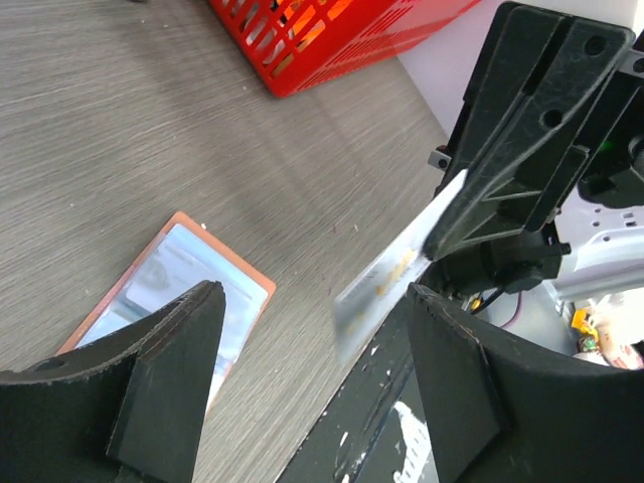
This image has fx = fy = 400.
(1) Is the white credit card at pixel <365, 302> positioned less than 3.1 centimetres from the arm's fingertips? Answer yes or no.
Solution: Yes
